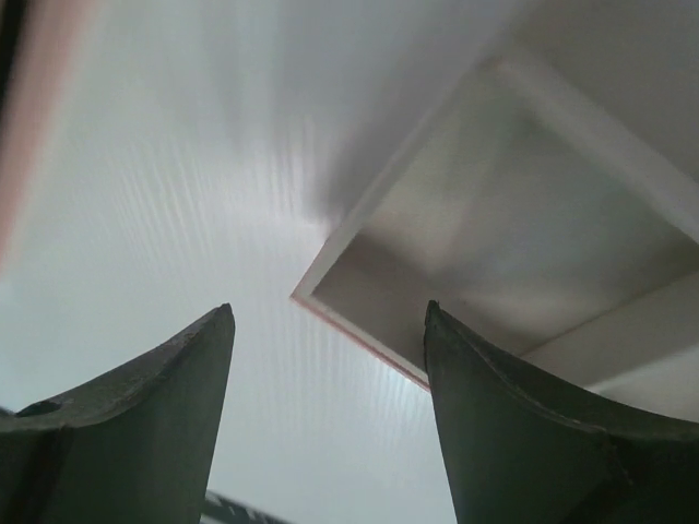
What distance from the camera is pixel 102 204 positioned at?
19.4cm

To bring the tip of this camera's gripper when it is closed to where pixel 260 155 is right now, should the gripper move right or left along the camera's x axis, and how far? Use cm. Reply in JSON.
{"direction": "left", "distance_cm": 2.2}

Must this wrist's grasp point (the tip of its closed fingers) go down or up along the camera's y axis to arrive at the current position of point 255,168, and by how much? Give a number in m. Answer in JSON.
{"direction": "up", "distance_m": 0.048}

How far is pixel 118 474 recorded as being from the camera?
67 millimetres

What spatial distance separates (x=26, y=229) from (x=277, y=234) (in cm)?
14.3

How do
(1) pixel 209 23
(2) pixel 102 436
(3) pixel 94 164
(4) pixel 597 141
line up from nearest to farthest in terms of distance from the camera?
(2) pixel 102 436 < (4) pixel 597 141 < (1) pixel 209 23 < (3) pixel 94 164

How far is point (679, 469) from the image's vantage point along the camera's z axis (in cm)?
4.6

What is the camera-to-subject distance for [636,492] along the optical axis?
0.052 m

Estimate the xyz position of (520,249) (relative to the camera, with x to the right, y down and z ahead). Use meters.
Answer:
(0.051, -0.004, 0.142)

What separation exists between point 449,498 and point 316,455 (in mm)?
73

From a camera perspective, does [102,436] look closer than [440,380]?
Yes

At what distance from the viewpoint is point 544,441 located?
2.63 inches

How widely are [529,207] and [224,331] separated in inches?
3.65

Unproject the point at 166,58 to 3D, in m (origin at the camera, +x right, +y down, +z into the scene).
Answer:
(-0.057, -0.063, 0.143)

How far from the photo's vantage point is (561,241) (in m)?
0.136

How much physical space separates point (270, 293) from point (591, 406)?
0.137 metres

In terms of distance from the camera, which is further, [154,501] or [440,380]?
[440,380]

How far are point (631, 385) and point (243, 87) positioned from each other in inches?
6.15

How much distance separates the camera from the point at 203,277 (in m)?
0.201

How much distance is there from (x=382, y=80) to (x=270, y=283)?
94 millimetres

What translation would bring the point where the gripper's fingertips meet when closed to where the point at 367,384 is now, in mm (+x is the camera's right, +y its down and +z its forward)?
(15, 37, 57)

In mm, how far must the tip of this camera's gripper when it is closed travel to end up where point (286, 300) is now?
46

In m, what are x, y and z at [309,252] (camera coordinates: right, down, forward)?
(-0.015, -0.003, 0.172)

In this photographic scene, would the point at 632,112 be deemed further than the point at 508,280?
No

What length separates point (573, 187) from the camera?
0.413 feet

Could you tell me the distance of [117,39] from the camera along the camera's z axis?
0.145 metres

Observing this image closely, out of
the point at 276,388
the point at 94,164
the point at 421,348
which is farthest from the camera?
the point at 276,388
